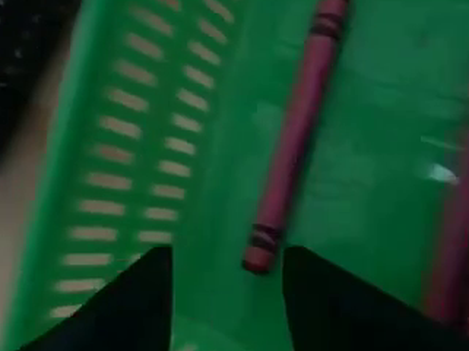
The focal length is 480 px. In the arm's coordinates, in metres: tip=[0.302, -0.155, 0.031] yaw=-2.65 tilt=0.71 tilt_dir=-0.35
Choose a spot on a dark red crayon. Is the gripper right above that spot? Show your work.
Dark red crayon: pixel (295, 125)
Going straight down, the gripper lands at: (273, 268)
Gap right in the picture ≈ 0.009 m
Gap up in the picture ≈ 0.040 m
Picture right, in the arm's axes = (cos(yaw), sin(yaw)) = (cos(-2.65), sin(-2.65)) = (-0.882, -0.472)
Picture up, in the arm's axes = (-sin(yaw), cos(yaw)) = (0.472, -0.882)
Move = gap right × picture right + gap up × picture up = 0.009 × (-0.882, -0.472) + 0.040 × (0.472, -0.882) = (0.011, -0.040) m
New position = tip + move = (0.302, -0.155) + (0.011, -0.040) = (0.313, -0.195) m
Length of the move = √(0.011² + (-0.040)²) = 0.041 m
Lined up (within 0.02 m)? 0.041 ≥ 0.02, so no
